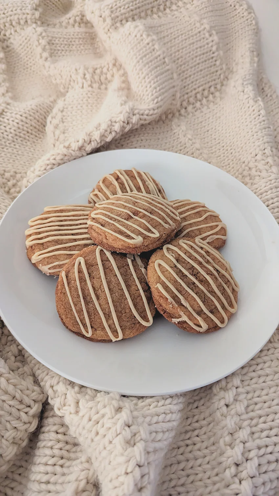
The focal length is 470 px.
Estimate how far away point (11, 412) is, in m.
0.336
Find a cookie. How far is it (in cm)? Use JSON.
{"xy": [105, 295], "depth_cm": 35.5}
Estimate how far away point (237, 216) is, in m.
0.421
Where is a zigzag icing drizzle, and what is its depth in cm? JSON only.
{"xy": [107, 293], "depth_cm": 35.4}
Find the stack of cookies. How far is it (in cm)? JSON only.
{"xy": [134, 259], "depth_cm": 37.7}
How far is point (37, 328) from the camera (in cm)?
34.9
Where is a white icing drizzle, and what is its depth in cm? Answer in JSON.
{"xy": [137, 206], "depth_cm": 37.7}
